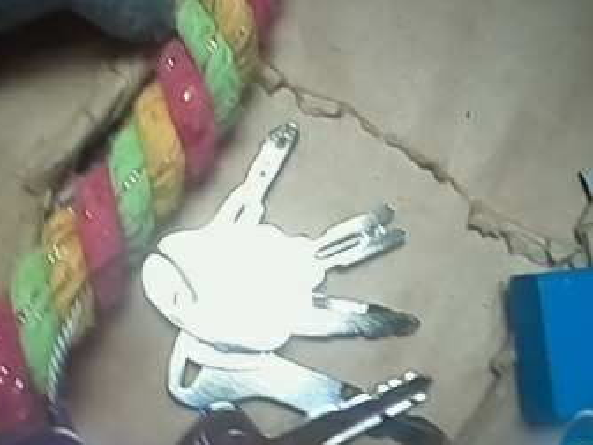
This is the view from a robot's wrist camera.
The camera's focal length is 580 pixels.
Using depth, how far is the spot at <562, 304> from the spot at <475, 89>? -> 5.3 cm.
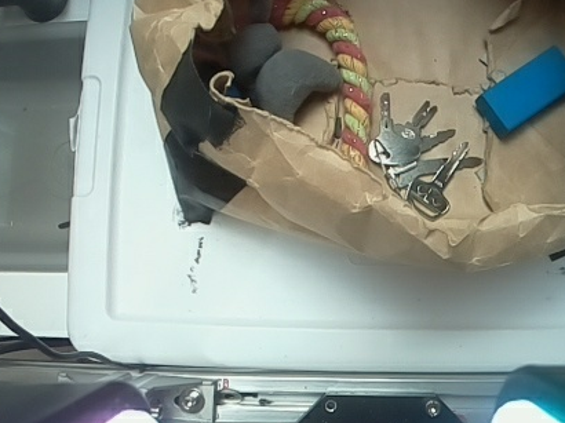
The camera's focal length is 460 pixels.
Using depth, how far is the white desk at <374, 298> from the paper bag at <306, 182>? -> 12.4 cm.
